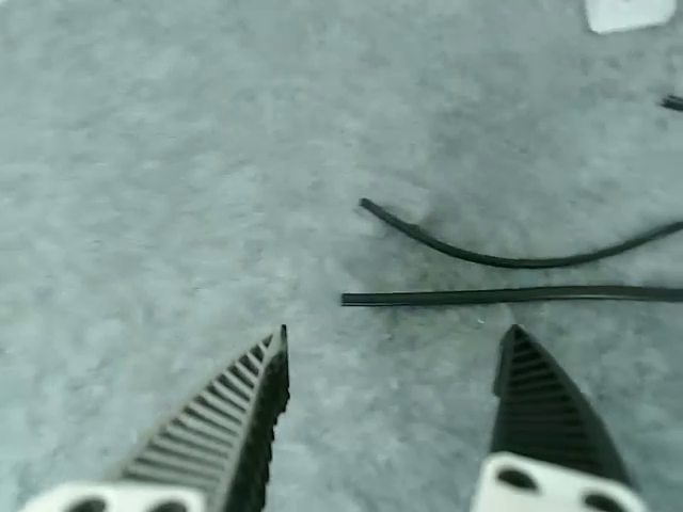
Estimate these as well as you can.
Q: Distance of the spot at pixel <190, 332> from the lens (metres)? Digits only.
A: 0.214
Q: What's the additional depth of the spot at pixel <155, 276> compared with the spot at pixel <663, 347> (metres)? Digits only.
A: 0.057
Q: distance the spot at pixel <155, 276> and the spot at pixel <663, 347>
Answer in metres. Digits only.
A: 0.209
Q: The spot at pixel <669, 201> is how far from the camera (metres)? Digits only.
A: 0.182
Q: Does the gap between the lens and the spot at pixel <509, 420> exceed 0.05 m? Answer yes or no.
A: Yes
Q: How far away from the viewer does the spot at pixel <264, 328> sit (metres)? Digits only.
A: 0.206
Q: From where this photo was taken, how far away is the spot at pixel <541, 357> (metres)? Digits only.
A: 0.107
